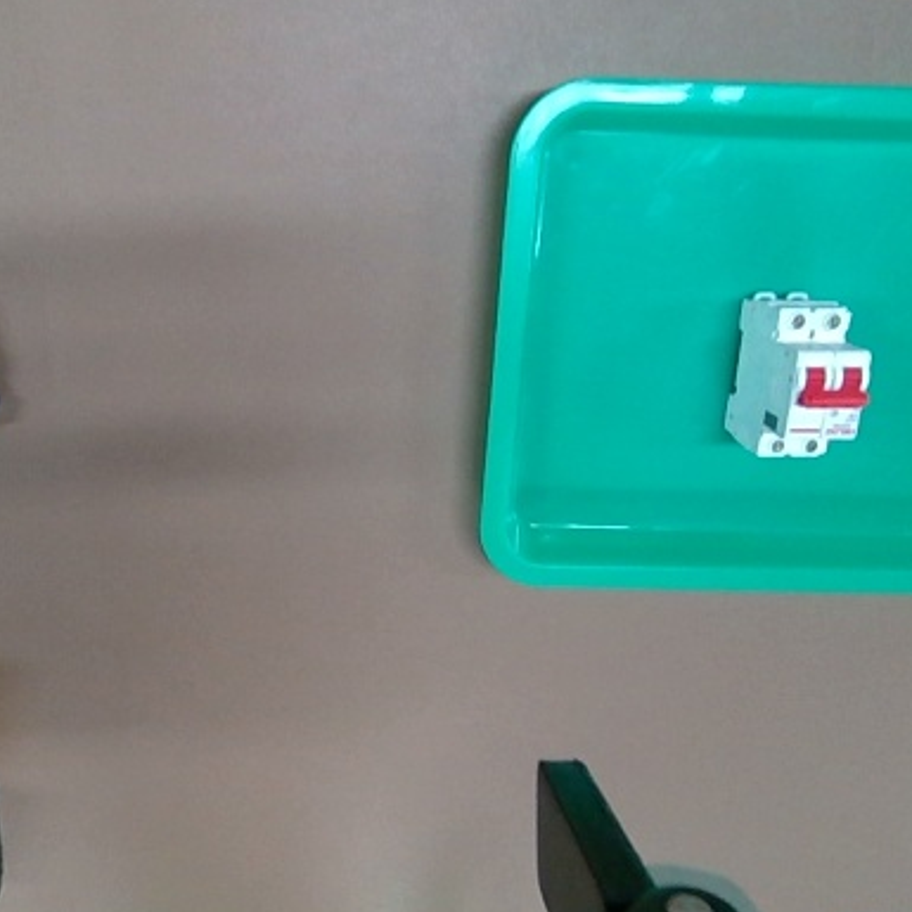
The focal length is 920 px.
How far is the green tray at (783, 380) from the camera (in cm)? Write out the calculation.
Real size ≈ 26.4 cm
Edge pixels: (778, 587), (791, 85)
Size in the image = √((791 − 778)² + (587 − 85)²) = 502 px
Distance from the camera = focal length × real size ÷ size in the image = 920 × 26.4 ÷ 502 = 48.4 cm
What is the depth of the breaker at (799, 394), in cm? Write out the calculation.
Real size ≈ 7.8 cm
Edge pixels: (790, 455), (813, 301)
Size in the image = √((813 − 790)² + (455 − 301)²) = 156 px
Distance from the camera = focal length × real size ÷ size in the image = 920 × 7.8 ÷ 156 = 46.0 cm
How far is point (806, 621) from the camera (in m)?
0.547
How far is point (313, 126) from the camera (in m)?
0.457
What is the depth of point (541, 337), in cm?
49.2
